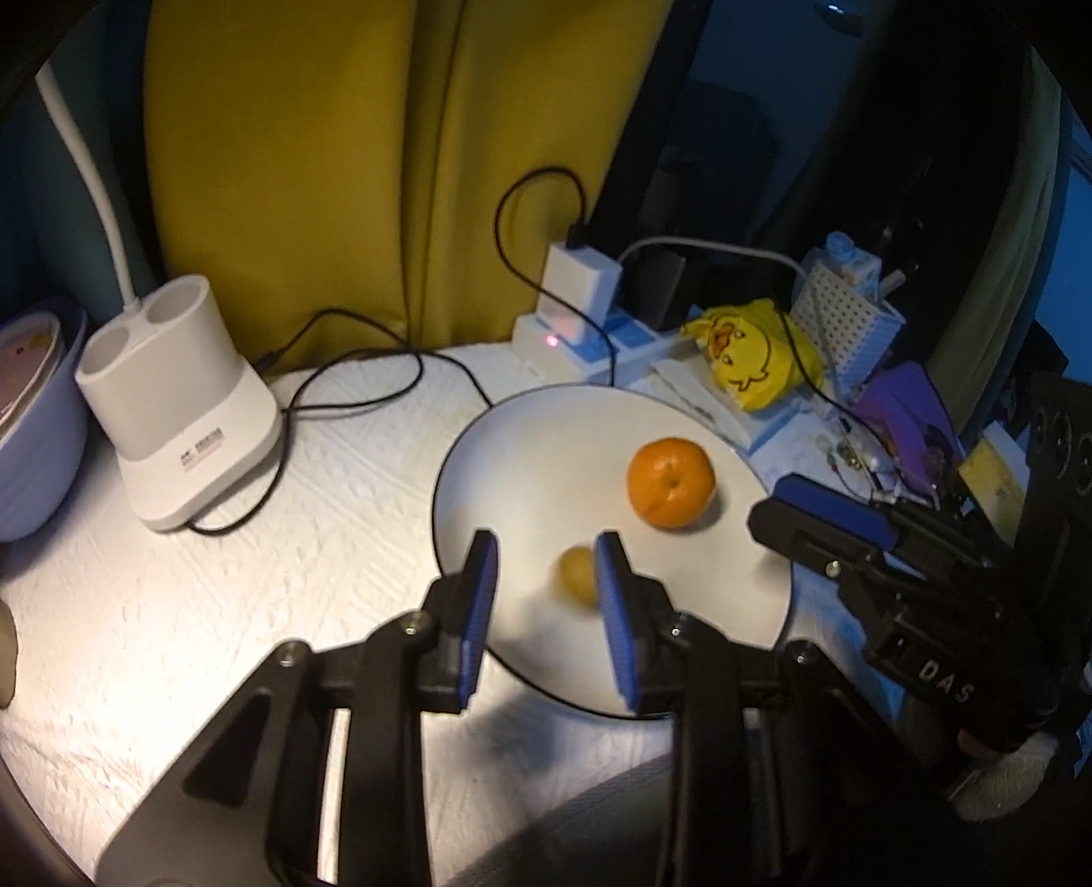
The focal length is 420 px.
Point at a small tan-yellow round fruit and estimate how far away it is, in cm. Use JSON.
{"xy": [574, 565], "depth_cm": 16.5}
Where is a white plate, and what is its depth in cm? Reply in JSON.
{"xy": [536, 472], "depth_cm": 21.2}
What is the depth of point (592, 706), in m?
0.122
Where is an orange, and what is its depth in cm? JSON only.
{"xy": [669, 478], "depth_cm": 18.1}
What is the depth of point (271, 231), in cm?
16.3
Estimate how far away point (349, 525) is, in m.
0.177
